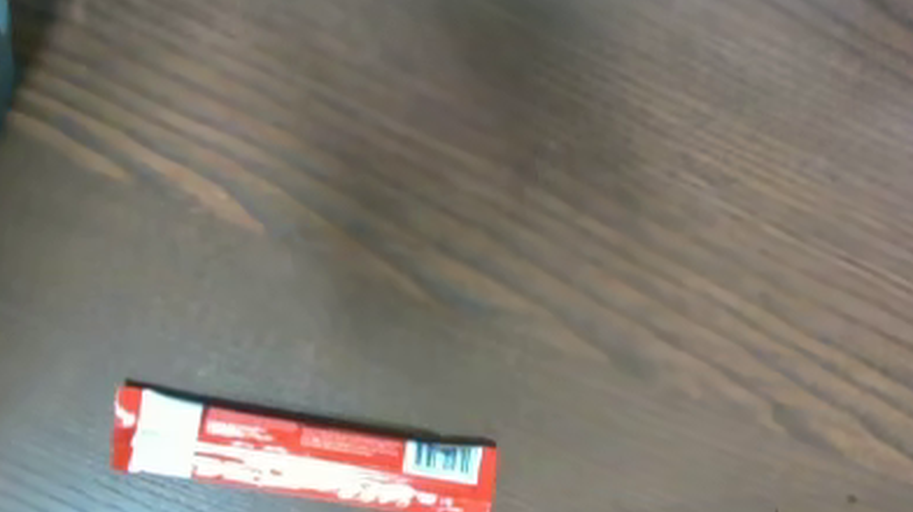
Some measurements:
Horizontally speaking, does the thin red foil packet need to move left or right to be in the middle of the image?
right
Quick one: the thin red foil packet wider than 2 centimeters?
yes
